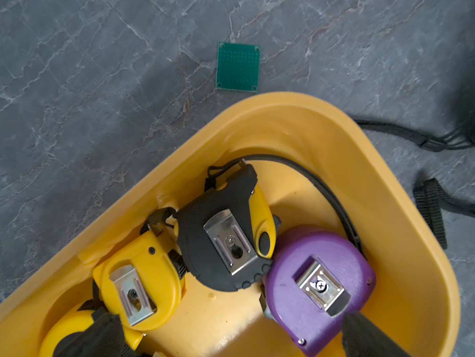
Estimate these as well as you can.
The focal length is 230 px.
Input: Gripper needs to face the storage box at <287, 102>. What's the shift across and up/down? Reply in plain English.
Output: Getting the TCP in line with the storage box at <287, 102> takes 2.8 cm right and 7.8 cm up.
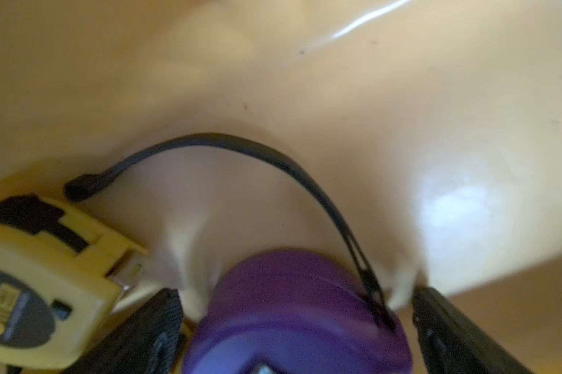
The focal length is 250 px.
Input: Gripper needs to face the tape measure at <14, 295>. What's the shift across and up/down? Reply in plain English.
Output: Getting the TCP in line with the tape measure at <14, 295> takes 8.0 cm left and 2.5 cm up.
